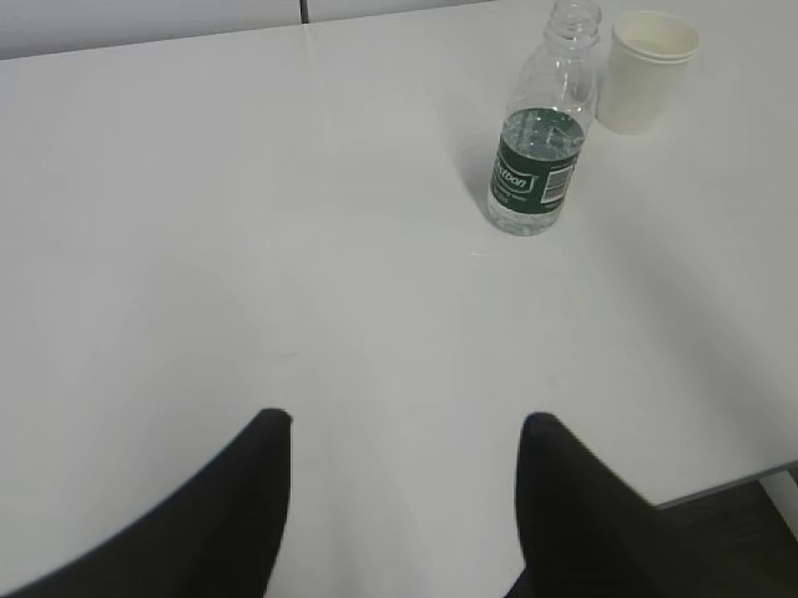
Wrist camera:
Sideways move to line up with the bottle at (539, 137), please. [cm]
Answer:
Right: 8.8cm
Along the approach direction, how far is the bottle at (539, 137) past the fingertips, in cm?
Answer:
30.9cm
